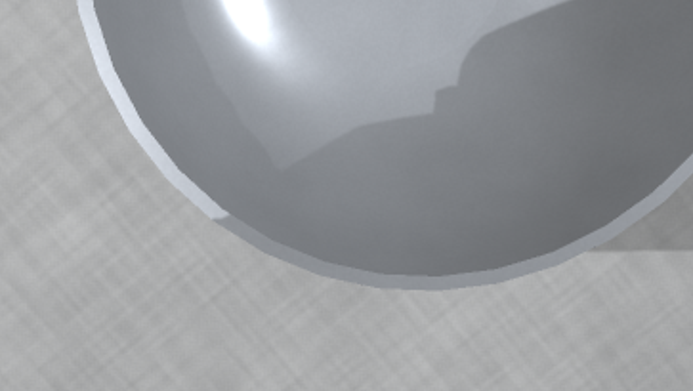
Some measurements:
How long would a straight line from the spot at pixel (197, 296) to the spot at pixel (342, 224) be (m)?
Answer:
0.052 m.
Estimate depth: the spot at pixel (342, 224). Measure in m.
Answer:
0.217 m.
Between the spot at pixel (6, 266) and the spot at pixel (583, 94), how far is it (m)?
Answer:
0.143 m.
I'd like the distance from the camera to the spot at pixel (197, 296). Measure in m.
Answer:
0.249 m.
